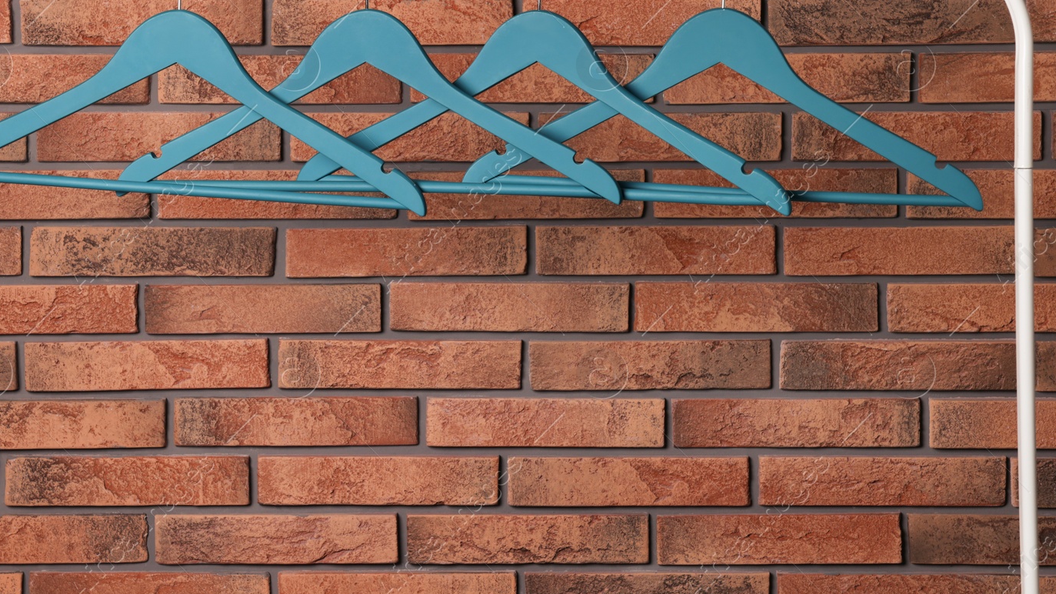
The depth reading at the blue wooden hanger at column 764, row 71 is 37 inches.
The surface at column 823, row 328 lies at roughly 46 inches from the camera.
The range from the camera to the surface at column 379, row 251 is 46 inches.
